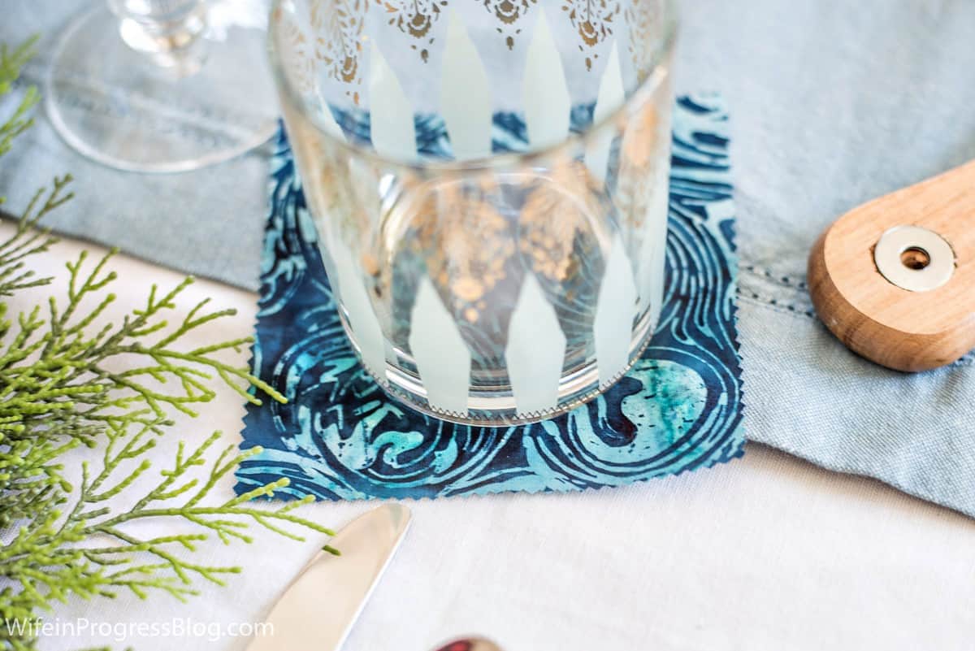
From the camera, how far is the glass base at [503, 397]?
32.1 cm.
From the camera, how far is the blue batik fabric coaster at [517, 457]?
32.8 cm.
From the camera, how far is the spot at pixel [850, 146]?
37.7 cm.
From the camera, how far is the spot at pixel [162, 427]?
33.9 cm.
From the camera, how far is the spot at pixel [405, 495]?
32.5 cm.
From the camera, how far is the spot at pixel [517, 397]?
31.9 cm.
